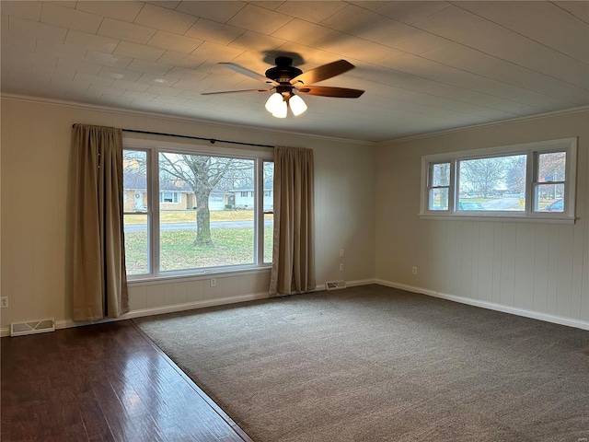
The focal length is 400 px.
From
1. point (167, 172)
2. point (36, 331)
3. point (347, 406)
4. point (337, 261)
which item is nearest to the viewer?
point (347, 406)

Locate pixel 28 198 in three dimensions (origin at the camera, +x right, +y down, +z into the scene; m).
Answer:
(-2.75, -0.23, 4.09)

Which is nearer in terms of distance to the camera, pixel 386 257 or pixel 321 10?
pixel 321 10

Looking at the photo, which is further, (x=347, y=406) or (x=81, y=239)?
(x=81, y=239)

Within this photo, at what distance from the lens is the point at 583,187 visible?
4355mm

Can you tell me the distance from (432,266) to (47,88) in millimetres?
5318

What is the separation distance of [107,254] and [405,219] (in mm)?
4371

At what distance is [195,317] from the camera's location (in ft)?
15.6

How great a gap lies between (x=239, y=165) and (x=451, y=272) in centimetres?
340

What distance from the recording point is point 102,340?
12.9 ft

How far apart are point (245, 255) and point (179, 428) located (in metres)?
3.38

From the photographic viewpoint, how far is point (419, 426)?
244 cm

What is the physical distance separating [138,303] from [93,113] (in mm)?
2245

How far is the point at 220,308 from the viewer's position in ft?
16.8

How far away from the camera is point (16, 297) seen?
13.3 ft

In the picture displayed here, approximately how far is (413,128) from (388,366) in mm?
3453

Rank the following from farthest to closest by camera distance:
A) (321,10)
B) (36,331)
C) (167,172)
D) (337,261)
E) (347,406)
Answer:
(337,261) → (167,172) → (36,331) → (347,406) → (321,10)

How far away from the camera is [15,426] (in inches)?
93.6

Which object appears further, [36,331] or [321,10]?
[36,331]

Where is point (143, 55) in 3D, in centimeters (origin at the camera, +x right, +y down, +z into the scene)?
(-110, -120, 287)

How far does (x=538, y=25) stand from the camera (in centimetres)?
234

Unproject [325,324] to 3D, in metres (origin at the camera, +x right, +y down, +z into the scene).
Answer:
(0.35, 1.17, 4.47)

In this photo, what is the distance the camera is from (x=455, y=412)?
2.60 meters
